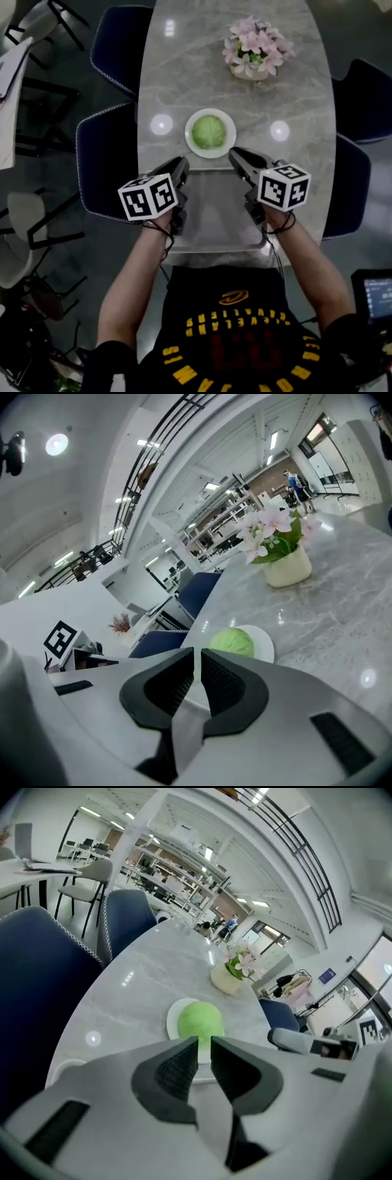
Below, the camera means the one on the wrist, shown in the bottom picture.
Ranking the cabbage located at [199, 1018] and the point at [261, 941] by depth, the farther comes out as the point at [261, 941].
In this image, the depth of the point at [146, 999] is roughly 235 mm.
As for the point at [290, 897] and the point at [120, 959], the farther away is the point at [290, 897].
The point at [126, 969] appears at a camera distance of 250 mm.
Of the point at [253, 923] and the point at [298, 985], the camera is farther from the point at [253, 923].
From the cabbage located at [199, 1018] to the point at [120, 959] it is 235 mm.
